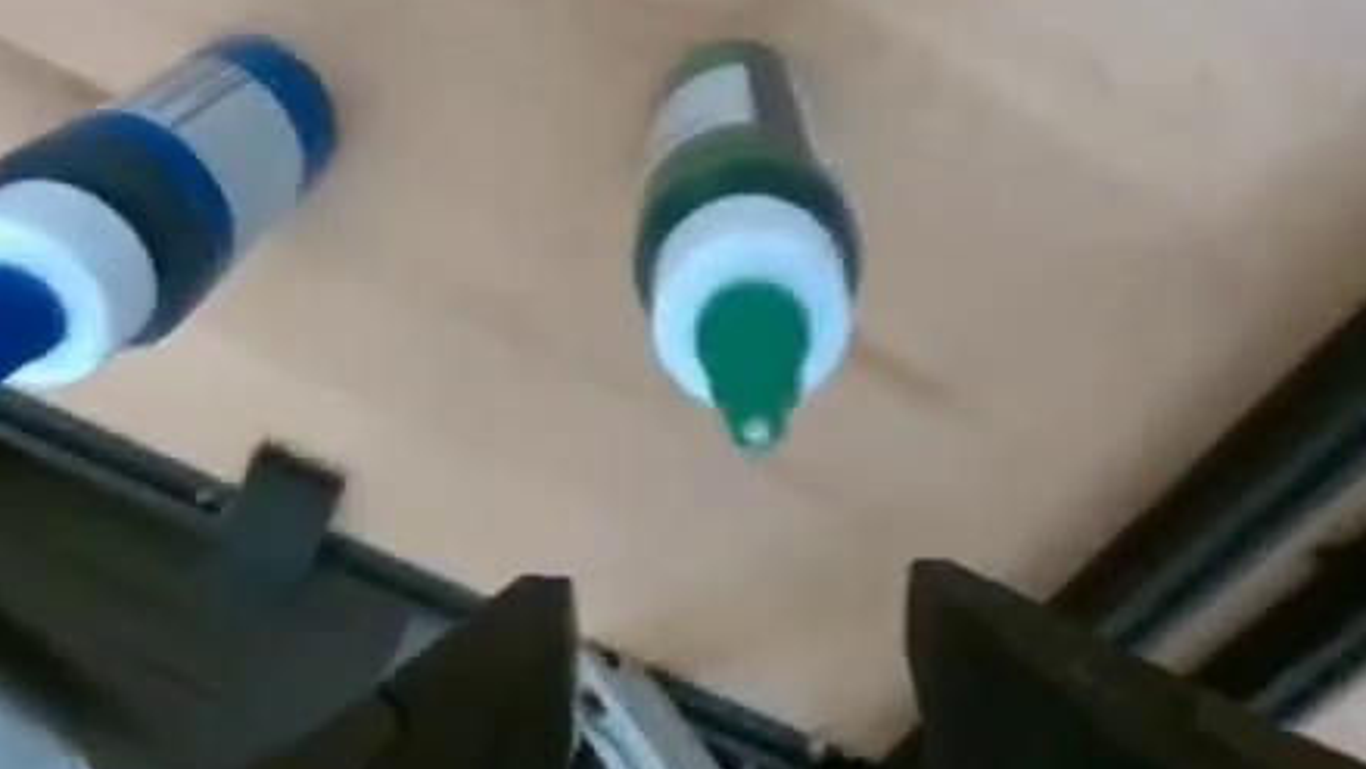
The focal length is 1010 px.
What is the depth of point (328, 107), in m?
0.22
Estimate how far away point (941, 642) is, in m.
0.10
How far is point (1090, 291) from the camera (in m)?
0.24
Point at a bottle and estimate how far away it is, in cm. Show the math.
Location: (122, 207)
Edge pixels: (42, 139), (150, 342)
Size in pixels = √((150 - 42)² + (342 - 139)²) = 230 px
Real size ≈ 3.7 cm
Distance from the camera = focal length × real size / size in pixels = 1010 × 3.7 / 230 = 16.2 cm
